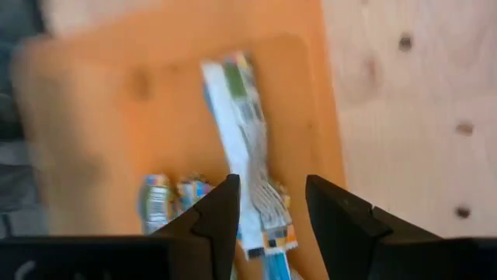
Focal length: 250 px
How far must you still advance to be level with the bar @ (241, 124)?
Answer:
around 56 mm
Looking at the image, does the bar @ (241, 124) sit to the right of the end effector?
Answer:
no
